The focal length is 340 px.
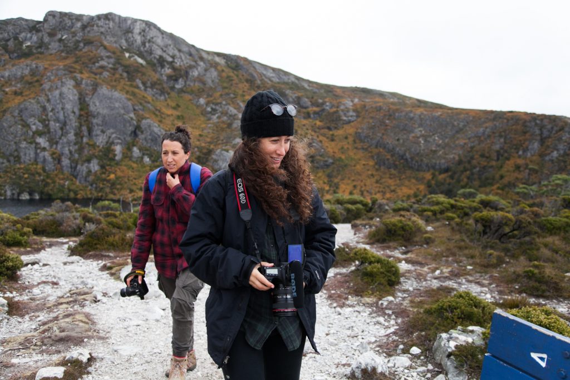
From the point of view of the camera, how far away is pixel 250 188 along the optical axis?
1.78 metres

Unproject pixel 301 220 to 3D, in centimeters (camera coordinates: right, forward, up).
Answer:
(9, 190, -17)

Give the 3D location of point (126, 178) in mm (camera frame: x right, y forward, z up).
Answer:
(-29006, 62969, 2134)

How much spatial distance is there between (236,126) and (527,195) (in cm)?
6051

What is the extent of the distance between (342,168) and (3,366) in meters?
70.7

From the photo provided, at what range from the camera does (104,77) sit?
258 feet

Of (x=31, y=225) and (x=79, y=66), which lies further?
(x=79, y=66)

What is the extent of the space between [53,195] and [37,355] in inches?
2560

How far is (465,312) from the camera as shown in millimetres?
4617

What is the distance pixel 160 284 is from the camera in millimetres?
3285

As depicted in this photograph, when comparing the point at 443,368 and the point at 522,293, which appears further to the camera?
the point at 522,293

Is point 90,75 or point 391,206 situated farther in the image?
point 90,75

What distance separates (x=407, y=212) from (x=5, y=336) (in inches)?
602

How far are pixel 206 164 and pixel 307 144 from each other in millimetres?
66233

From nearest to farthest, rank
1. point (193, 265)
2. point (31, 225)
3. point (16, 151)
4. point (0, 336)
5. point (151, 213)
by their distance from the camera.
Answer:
1. point (193, 265)
2. point (151, 213)
3. point (0, 336)
4. point (31, 225)
5. point (16, 151)

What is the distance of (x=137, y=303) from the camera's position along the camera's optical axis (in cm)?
580

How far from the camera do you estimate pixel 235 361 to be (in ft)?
5.52

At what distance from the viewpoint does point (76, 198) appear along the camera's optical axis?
58750 millimetres

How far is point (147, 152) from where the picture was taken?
69.6 metres

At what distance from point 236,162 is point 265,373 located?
1133 mm

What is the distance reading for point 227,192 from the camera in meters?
1.80

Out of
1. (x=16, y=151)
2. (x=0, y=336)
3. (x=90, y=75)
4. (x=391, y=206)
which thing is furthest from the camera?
(x=90, y=75)

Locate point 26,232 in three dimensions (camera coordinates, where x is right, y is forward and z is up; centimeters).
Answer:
(-786, 1049, -129)
